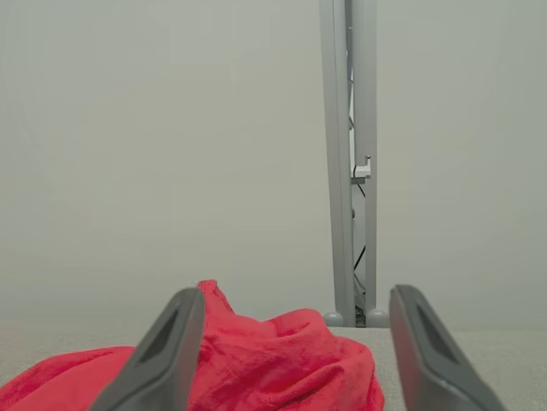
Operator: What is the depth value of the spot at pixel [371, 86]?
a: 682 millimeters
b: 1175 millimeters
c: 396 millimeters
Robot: a: 682 millimeters
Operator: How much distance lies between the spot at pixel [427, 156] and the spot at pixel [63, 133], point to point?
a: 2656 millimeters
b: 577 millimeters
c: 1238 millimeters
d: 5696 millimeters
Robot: b: 577 millimeters
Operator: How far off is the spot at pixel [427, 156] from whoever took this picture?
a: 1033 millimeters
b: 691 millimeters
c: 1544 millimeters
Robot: b: 691 millimeters
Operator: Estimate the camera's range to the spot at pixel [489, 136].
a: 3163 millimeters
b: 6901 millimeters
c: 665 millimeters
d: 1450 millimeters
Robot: c: 665 millimeters
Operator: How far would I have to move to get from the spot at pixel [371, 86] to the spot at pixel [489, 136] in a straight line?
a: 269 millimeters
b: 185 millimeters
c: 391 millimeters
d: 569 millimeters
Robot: b: 185 millimeters
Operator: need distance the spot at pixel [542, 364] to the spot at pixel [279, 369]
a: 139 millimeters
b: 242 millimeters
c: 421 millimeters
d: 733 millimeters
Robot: b: 242 millimeters
